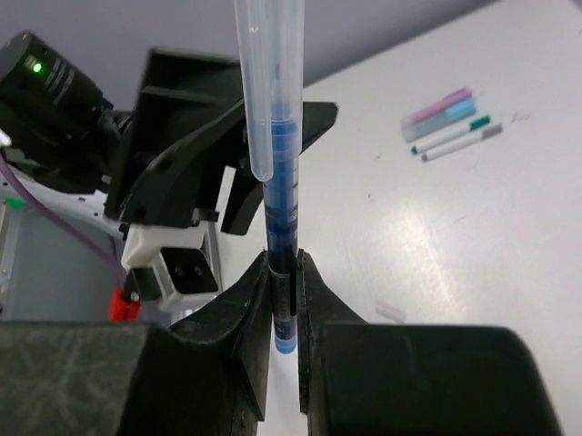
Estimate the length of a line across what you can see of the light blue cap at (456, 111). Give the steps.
Real size ≈ 4.7 cm
Edges: (446, 116), (475, 104)
Size in pixels = √((475 - 446)² + (116 - 104)²) = 31 px
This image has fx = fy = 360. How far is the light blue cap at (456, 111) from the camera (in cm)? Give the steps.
Distance = focal length × real size / size in pixels = 360 × 4.7 / 31 = 54.6 cm
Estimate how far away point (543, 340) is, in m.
0.41
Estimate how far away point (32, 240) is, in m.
0.81
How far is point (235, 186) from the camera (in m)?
0.26
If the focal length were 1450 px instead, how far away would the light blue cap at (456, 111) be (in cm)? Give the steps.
Distance = focal length × real size / size in pixels = 1450 × 4.7 / 31 = 219.8 cm
